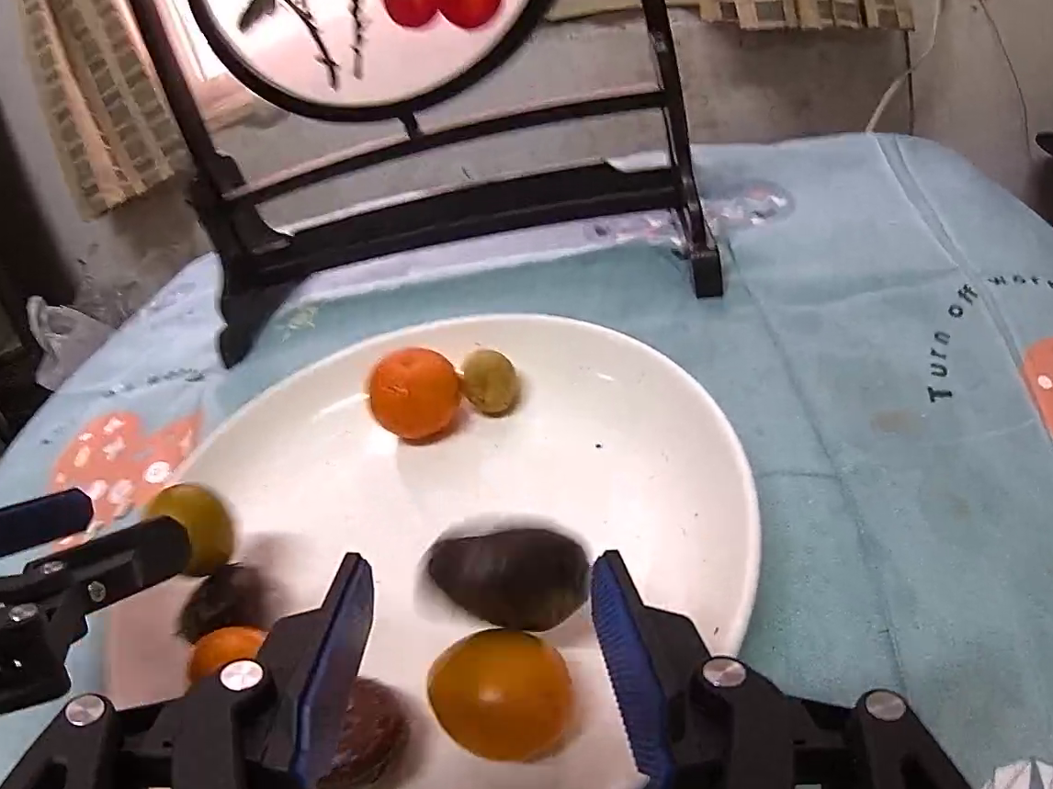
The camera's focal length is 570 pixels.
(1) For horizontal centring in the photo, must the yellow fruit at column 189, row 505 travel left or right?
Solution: Right
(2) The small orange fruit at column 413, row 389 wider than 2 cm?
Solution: Yes
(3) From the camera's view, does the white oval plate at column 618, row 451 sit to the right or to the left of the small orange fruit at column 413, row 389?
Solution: Right
